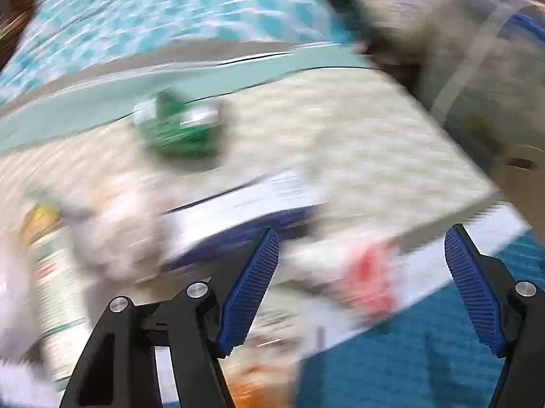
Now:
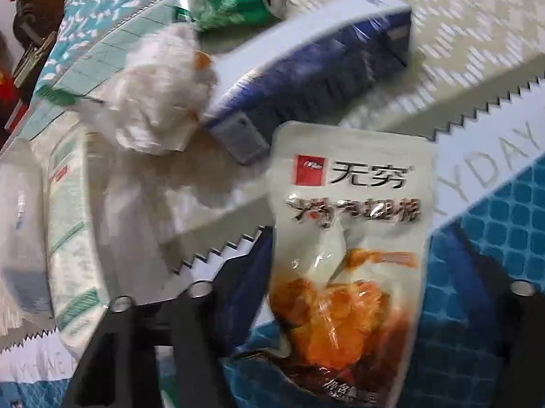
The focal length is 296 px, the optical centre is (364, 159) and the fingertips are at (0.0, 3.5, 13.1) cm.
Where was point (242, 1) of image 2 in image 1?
[193, 138]
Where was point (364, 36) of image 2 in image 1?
[272, 224]
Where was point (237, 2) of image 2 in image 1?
[189, 138]
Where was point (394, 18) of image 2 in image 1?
[295, 215]
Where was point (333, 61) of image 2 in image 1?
[247, 240]
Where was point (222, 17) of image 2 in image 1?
[176, 142]
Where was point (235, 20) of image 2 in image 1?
[186, 147]
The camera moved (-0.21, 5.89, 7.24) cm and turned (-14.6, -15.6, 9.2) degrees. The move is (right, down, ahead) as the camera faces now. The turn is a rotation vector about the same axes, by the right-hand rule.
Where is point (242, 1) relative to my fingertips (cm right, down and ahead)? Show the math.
In image 1: (193, 138)
Lens distortion: too large to triangulate
Estimated depth ≈ 19.6 cm
Right of the camera ≈ -9.7 cm
Down from the camera ≈ -12.5 cm
From the fingertips = (right, down, depth) - fingertips = (-9.7, -12.5, 19.6) - (0.0, 3.5, 13.1) = (-9.7, -16.0, 6.5) cm
Between the fingers? no
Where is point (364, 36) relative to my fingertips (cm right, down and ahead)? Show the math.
In image 1: (272, 224)
Lens distortion: too large to triangulate
Estimated depth ≈ 13.8 cm
Right of the camera ≈ 0.0 cm
Down from the camera ≈ -6.1 cm
From the fingertips = (right, down, depth) - fingertips = (0.0, -6.1, 13.8) - (0.0, 3.5, 13.1) = (0.0, -9.6, 0.7) cm
Between the fingers? no
